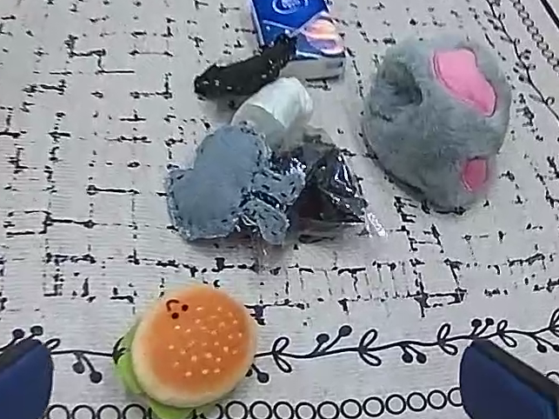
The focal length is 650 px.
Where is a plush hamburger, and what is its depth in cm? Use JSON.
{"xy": [189, 347], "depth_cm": 26.0}
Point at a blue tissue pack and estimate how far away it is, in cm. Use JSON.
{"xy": [301, 13], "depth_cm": 42.9}
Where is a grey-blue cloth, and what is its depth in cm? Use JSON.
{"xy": [233, 186], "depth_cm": 31.9}
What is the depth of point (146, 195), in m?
0.338
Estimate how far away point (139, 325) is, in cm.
26.3
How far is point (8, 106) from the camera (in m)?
0.356
